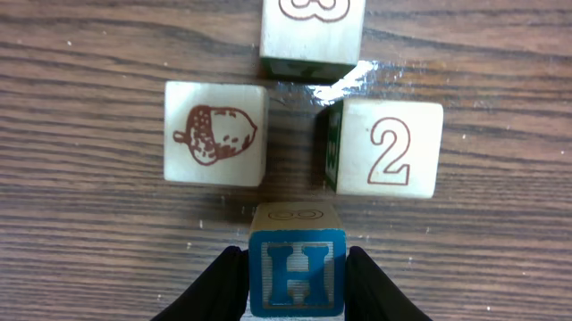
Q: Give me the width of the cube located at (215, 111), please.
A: 0.030 m, roughly.
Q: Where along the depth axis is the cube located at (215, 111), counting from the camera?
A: Its depth is about 0.085 m.
